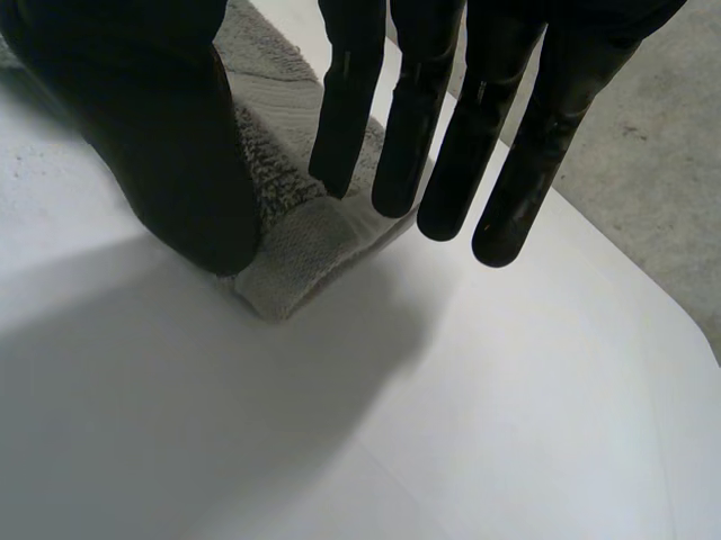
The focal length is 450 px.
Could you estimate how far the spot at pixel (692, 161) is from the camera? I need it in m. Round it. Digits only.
0.51
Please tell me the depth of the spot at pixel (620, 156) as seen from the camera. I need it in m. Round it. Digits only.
0.54
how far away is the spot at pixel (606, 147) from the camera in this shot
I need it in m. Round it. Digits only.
0.55
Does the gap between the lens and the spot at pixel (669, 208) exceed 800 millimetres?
No
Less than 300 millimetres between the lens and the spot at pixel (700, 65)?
No
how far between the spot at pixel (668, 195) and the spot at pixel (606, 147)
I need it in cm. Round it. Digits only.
9
